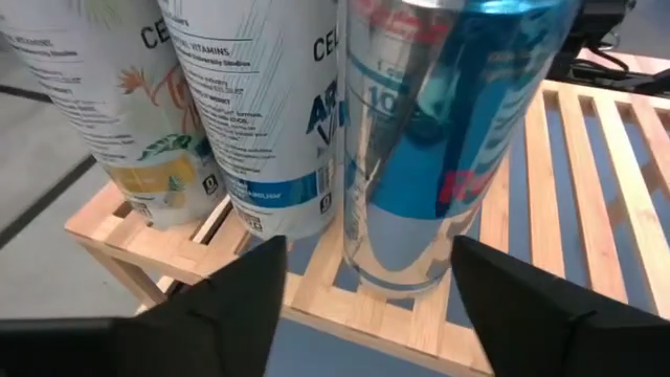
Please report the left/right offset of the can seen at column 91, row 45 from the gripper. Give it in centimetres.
9.1 centimetres left to line up with the can seen at column 91, row 45.

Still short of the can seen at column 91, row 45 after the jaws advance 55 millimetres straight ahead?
No.

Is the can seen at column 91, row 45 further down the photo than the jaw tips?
No.

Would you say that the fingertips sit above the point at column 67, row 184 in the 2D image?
No.

